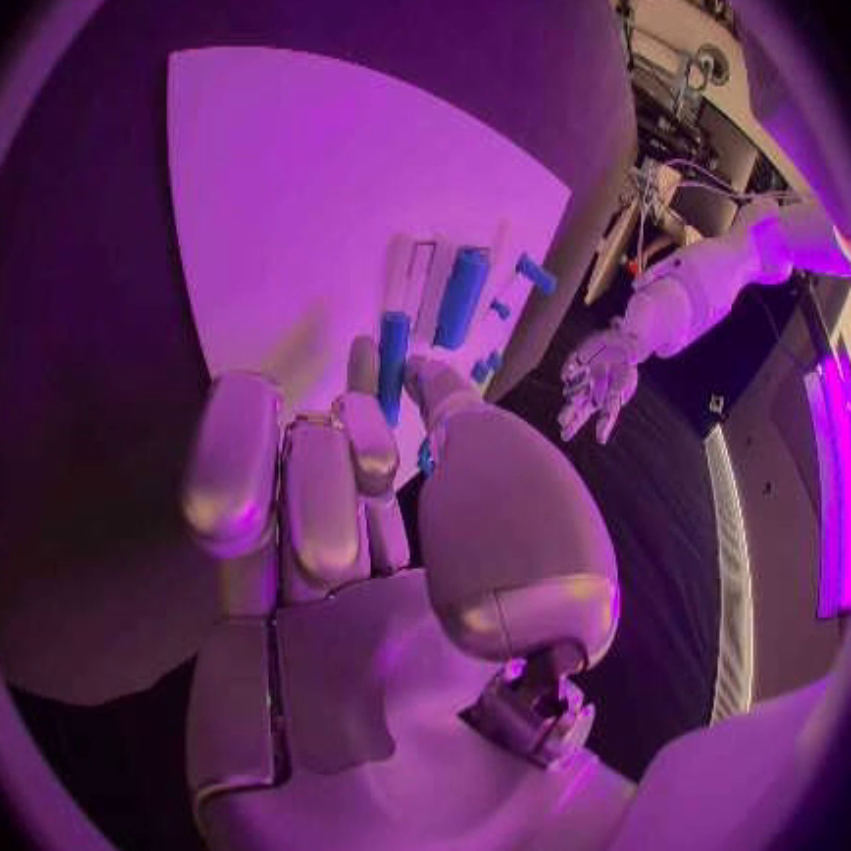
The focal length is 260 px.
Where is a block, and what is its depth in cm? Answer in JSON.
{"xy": [463, 295], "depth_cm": 16.9}
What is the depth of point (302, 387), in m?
0.151
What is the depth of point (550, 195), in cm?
22.6
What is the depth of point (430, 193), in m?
0.134
